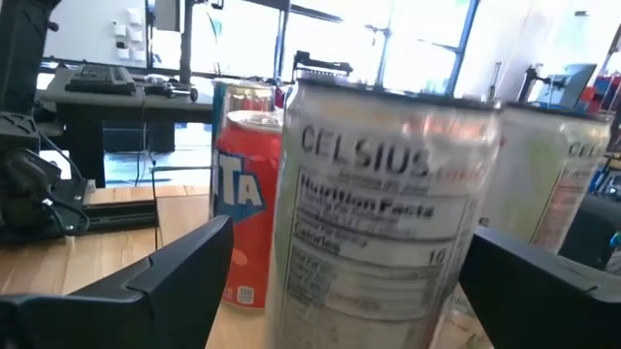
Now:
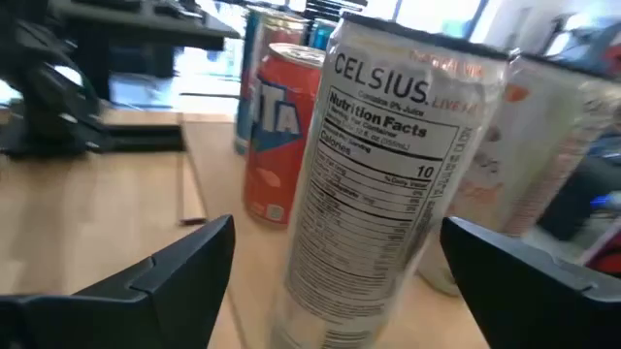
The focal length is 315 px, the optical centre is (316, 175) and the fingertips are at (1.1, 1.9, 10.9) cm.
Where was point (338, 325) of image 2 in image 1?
out of view
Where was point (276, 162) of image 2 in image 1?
[240, 237]
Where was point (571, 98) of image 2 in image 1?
[555, 143]
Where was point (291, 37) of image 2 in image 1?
[259, 104]
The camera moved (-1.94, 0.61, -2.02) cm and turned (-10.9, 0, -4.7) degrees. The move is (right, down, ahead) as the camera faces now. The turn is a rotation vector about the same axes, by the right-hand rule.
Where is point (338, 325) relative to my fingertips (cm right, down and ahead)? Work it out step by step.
Match in image 1: out of view, so can't triangulate
Depth ≈ 12.1 cm
Right of the camera = (x - centre x) × depth / focal length = (338 - 316) × 12.1 / 315 = 0.8 cm
Down from the camera = (y - centre y) × depth / focal length = (325 - 175) × 12.1 / 315 = 5.8 cm
From the fingertips = (right, down, depth) - fingertips = (0.8, 5.8, 12.1) - (1.1, 1.9, 10.9) = (-0.3, 3.9, 1.2) cm
Would closing now pinch that exact spot? no
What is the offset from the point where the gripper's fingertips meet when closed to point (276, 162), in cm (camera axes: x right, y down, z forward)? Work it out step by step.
Match in image 1: (240, 237)
Lens distortion: small
Without the rotation = (240, 237) rotated by (10.9, 0, 4.7) degrees = (239, 170)
Shift in x = 239 - 276 = -37 px
Pixels from centre = 239 - 316 = -77 px
Depth = (focal length × move right - pixels from centre × move ahead) / shift = (315 × (-1.94) - (-77) × (-2.02)) / (-37) = (-611.1 - 155.54) / (-37) = -766.64 / (-37) = 20.7 cm
Right of the camera = (x - centre x) × depth / focal length = (276 - 316) × 20.7 / 315 = -2.6 cm
Down from the camera = (y - centre y) × depth / focal length = (162 - 175) × 20.7 / 315 = -0.9 cm
From the fingertips = (right, down, depth) - fingertips = (-2.6, -0.9, 20.7) - (1.1, 1.9, 10.9) = (-3.7, -2.8, 9.8) cm
Would closing now pinch that exact spot? no
